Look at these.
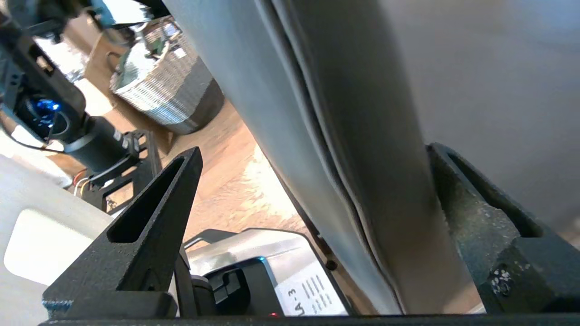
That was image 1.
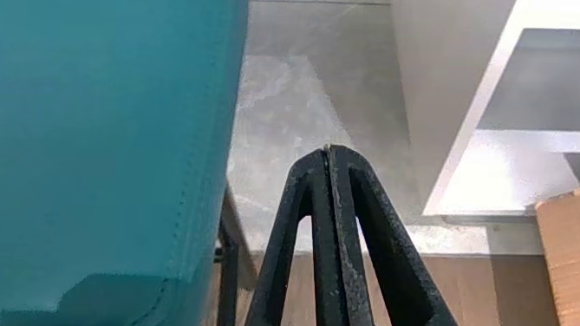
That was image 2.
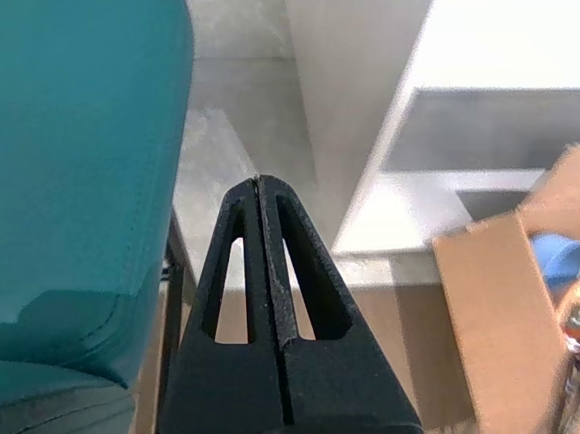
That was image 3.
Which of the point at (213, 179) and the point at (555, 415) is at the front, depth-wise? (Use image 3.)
the point at (555, 415)
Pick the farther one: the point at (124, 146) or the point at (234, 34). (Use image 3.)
the point at (234, 34)
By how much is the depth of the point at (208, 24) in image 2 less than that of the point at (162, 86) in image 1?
0.94 meters
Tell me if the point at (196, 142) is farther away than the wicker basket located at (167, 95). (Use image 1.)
yes
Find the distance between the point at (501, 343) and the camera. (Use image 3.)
0.72 meters
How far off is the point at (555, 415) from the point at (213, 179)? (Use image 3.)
0.64 meters
